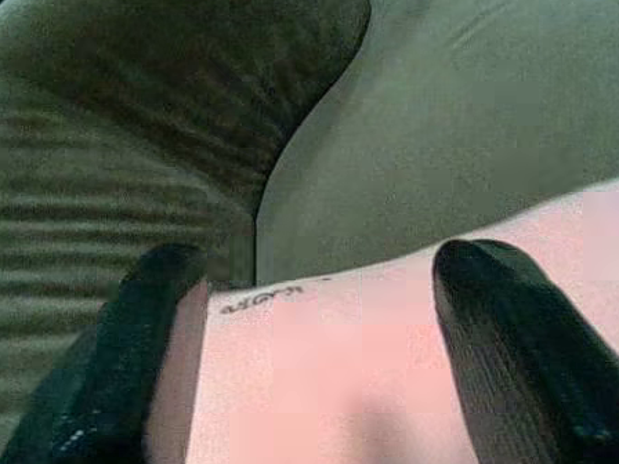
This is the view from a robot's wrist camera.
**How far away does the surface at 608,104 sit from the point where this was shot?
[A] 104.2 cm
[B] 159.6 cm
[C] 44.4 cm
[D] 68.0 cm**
[C]

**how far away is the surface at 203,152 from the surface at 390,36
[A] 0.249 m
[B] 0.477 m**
[A]

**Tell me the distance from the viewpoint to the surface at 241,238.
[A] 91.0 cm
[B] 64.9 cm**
[B]

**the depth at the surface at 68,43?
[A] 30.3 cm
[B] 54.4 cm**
[B]

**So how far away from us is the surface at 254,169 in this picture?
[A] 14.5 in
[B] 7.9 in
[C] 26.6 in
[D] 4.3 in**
[C]

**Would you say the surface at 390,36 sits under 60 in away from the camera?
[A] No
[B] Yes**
[B]

